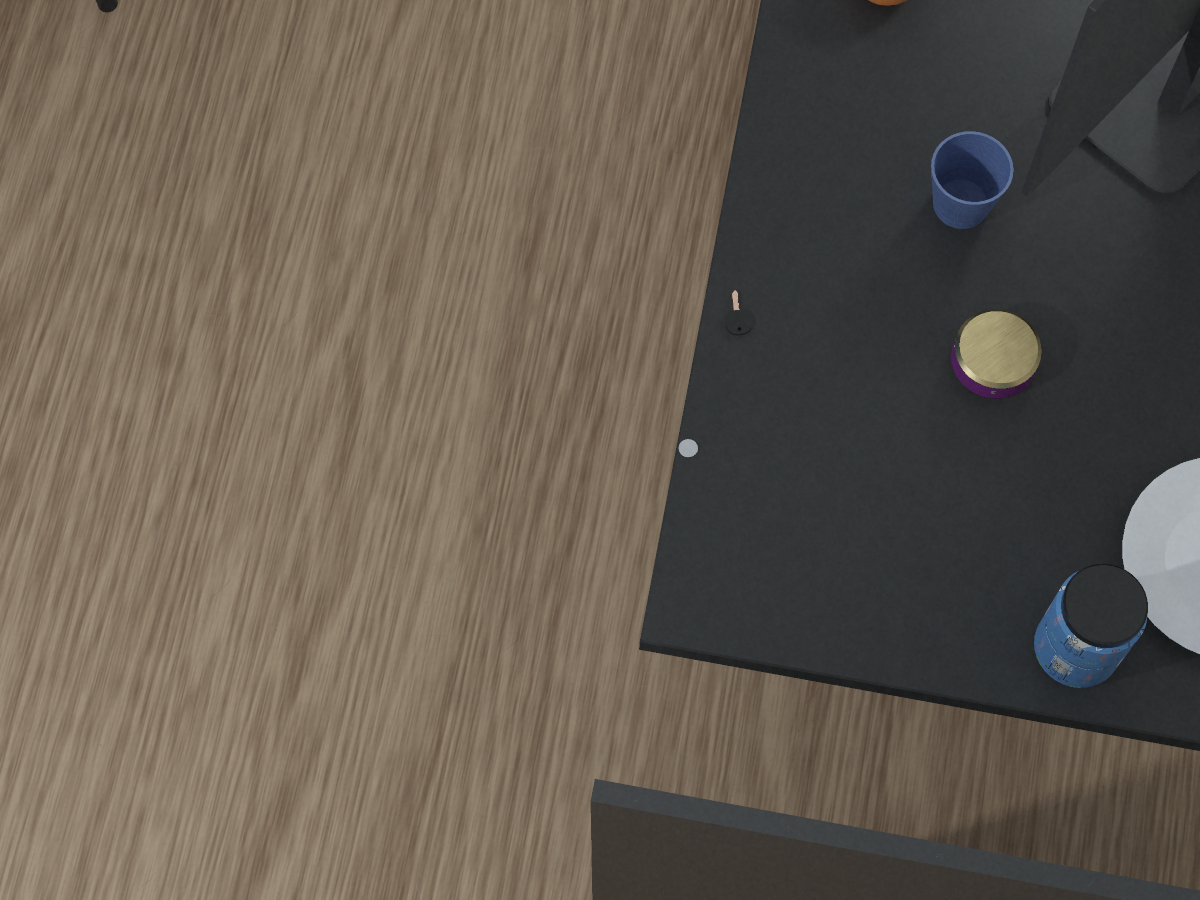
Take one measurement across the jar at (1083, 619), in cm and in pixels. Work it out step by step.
Physical size ≈ 8.1 cm
Opposite edges: (1055, 598), (1127, 653)
Apparent size = sqrt((1127 - 1055)^2 + (653 - 598)^2) = 91 px
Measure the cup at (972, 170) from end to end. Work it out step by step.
Physical size ≈ 9.5 cm
Opposite edges: (972, 131), (972, 226)
Apparent size = 226 - 131 = 95 px
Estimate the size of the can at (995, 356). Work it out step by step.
Physical size ≈ 9.0 cm
Opposite edges: (982, 396), (1010, 312)
Apparent size = sqrt((1010 - 982)^2 + (396 - 312)^2) = 89 px
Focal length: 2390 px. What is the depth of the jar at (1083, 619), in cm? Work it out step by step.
Depth = focal length * physical size / apparent size = 2390 * 8.1 / 91 = 212.7 cm
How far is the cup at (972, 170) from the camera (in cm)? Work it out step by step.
Depth = focal length * physical size / apparent size = 2390 * 9.5 / 95 = 239.0 cm
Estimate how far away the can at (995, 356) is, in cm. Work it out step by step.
Depth = focal length * physical size / apparent size = 2390 * 9.0 / 89 = 241.7 cm
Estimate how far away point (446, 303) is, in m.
3.169
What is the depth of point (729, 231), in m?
2.431
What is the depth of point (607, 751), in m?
2.954
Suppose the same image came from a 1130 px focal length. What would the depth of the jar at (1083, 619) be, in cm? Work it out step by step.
Depth = focal length * physical size / apparent size = 1130 * 8.1 / 91 = 100.6 cm
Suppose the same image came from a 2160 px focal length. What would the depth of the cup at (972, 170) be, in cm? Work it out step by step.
Depth = focal length * physical size / apparent size = 2160 * 9.5 / 95 = 216.0 cm
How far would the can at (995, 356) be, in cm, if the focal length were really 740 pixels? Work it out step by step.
Depth = focal length * physical size / apparent size = 740 * 9.0 / 89 = 74.8 cm
